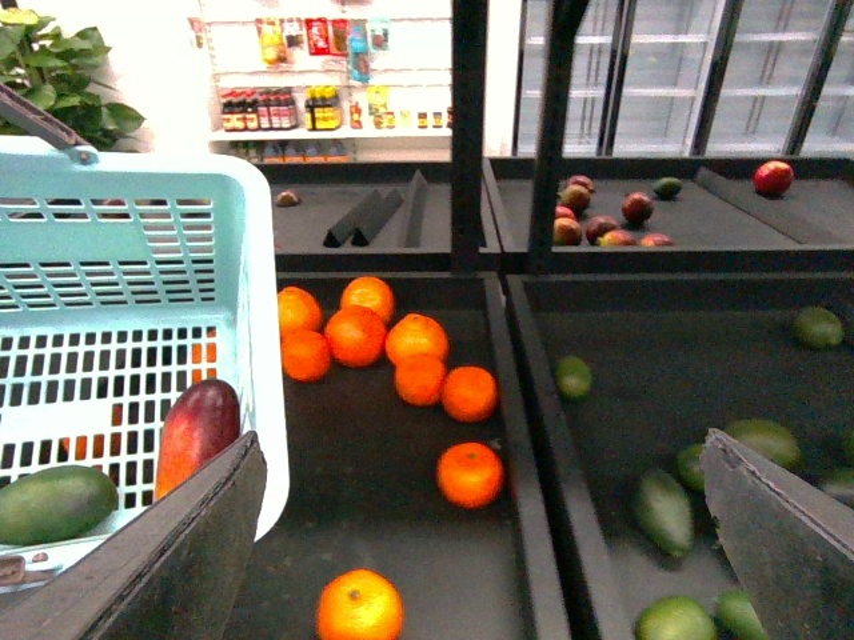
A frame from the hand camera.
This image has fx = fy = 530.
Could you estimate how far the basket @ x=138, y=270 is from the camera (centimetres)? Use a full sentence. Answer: The image puts the basket @ x=138, y=270 at a depth of 45.7 centimeters.
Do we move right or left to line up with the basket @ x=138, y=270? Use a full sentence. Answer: Compared with the jaws, the basket @ x=138, y=270 is off to the left.
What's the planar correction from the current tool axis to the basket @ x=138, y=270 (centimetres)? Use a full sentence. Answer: The sideways and vertical offset from the gripper's axis to the basket @ x=138, y=270 is 26.0 centimeters to the left and 11.7 centimeters down.
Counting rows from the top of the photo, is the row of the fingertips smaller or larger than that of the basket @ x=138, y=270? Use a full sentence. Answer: The row number is larger for the fingertips.
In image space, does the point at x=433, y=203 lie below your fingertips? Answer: No.
